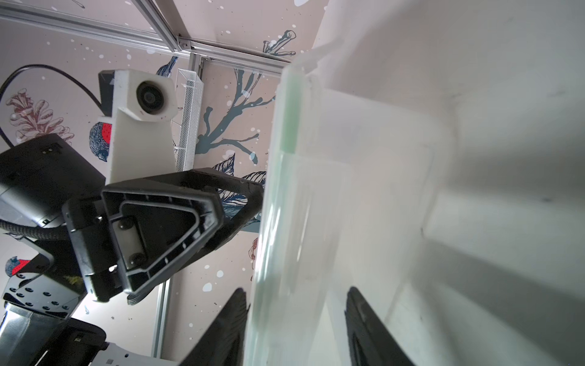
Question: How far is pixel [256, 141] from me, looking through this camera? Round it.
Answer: Approximately 73 cm.

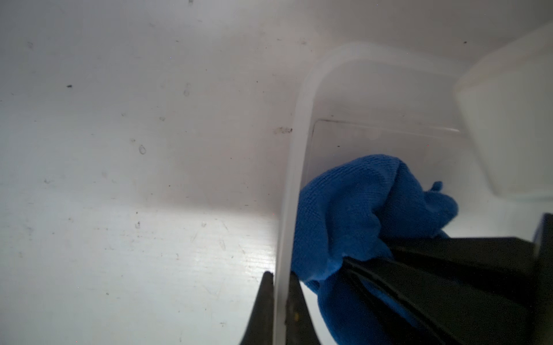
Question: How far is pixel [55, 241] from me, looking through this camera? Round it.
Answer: Approximately 13 cm.

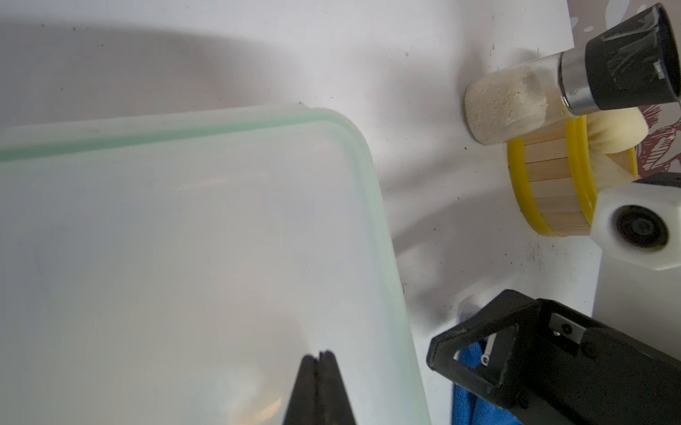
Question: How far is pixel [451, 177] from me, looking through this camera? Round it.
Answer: Approximately 28 cm.

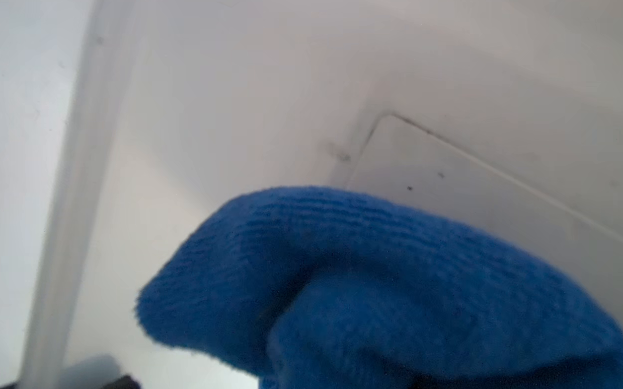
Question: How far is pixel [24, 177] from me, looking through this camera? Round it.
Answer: Approximately 22 cm.

